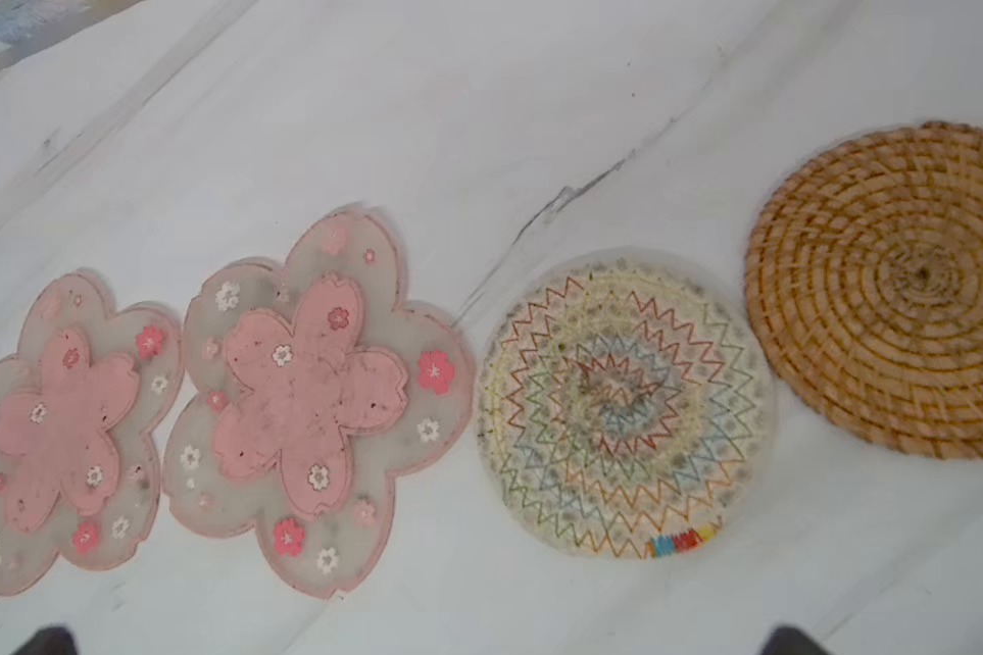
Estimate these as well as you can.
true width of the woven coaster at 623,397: 10.1 cm
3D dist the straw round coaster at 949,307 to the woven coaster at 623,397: 10.6 cm
